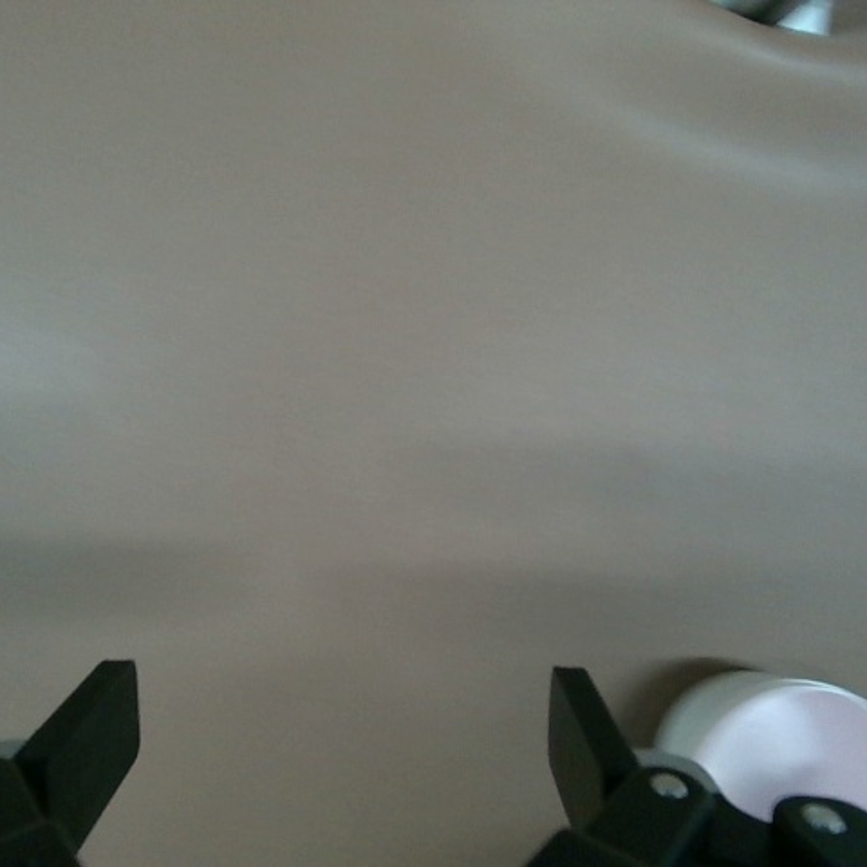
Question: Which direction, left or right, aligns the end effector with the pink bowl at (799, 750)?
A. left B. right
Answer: B. right

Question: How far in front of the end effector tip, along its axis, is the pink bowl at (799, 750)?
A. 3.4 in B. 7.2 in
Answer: B. 7.2 in

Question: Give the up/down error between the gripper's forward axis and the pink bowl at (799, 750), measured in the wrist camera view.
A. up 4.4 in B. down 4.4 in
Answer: B. down 4.4 in

